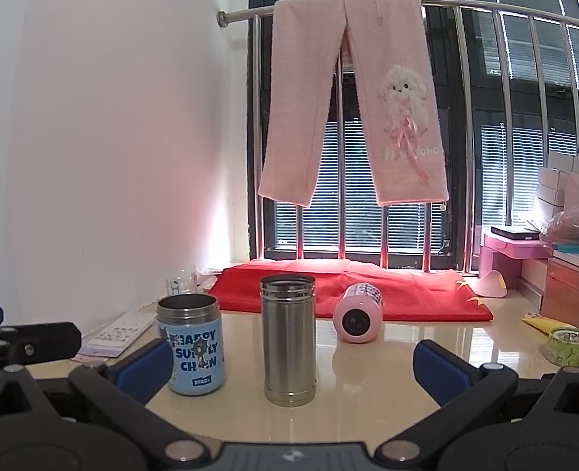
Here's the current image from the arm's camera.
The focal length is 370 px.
viewer distance to the surface at column 445, row 91	104.1 centimeters
range the surface at column 201, row 431 to the surface at column 445, row 91	113.3 centimeters
measured distance the surface at column 378, row 171 to the surface at column 361, row 35	41.3 centimeters
the surface at column 201, row 431 depth estimate	34.5 centimeters
the surface at column 123, row 120 depth estimate	69.1 centimeters
d(the surface at column 123, row 120, the surface at column 136, row 422)	75.7 centimeters
